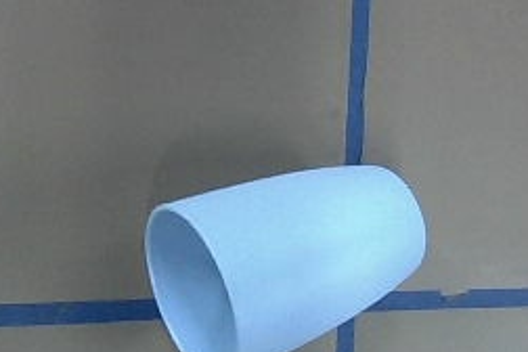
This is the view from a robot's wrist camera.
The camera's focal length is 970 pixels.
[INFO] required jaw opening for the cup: 2.7 in
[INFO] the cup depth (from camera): 14.5 in
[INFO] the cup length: 4.8 in
